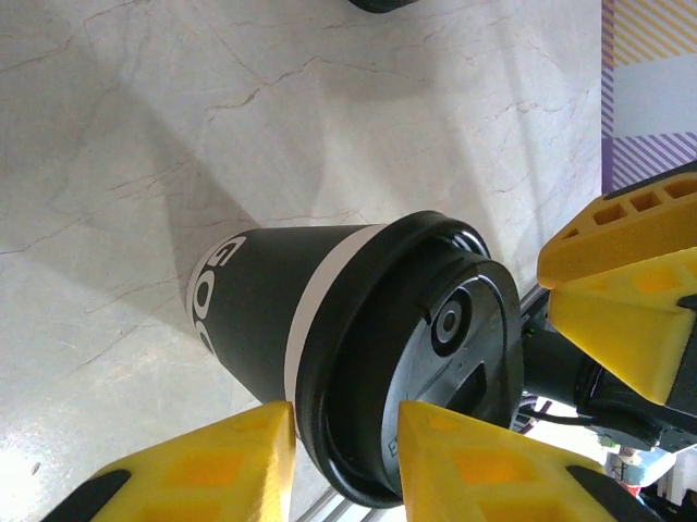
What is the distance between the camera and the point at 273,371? approx. 12 centimeters
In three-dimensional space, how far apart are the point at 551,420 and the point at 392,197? approx. 25 centimeters
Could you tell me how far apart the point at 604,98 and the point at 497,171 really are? approx. 32 centimeters
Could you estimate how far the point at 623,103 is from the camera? approx. 54 centimeters
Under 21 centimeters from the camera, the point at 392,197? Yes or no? no
